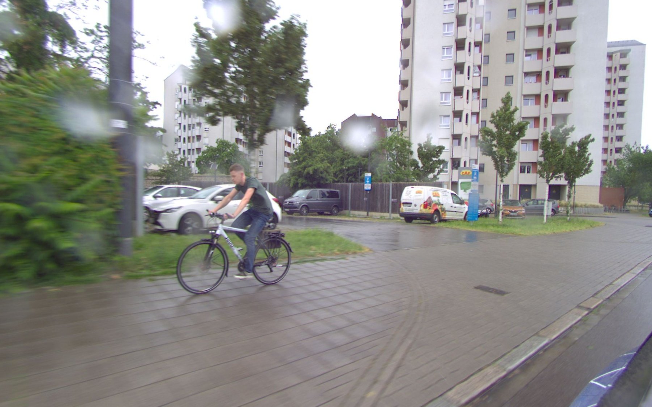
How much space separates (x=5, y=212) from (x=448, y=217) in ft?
57.1

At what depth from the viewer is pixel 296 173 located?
30050mm

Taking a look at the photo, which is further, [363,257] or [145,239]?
[145,239]

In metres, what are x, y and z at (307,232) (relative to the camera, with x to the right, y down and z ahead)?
(-0.57, 0.85, 10.79)

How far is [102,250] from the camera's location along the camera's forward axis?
221 inches

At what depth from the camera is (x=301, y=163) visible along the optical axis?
29.9 m

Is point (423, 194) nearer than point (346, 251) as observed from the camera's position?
No

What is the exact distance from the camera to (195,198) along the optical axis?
33.1 ft

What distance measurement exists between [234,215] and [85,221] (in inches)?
84.1

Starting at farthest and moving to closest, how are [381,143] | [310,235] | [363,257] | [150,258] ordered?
[381,143] > [310,235] > [363,257] > [150,258]

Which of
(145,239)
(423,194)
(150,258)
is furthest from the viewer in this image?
(423,194)

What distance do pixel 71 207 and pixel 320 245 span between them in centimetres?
546

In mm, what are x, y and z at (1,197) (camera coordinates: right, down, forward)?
(-4000, -71, 4291)

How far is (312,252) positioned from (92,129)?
459cm

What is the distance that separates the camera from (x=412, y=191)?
702 inches

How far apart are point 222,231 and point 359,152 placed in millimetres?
40314

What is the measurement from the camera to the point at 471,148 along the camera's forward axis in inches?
1667

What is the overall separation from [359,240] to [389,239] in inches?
47.1

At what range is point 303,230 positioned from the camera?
11.2 metres

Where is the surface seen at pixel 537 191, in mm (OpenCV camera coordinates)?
(25728, -1398, 44651)

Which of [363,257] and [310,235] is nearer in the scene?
[363,257]

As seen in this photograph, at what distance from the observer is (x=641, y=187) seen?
6054cm

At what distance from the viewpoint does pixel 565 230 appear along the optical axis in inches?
647
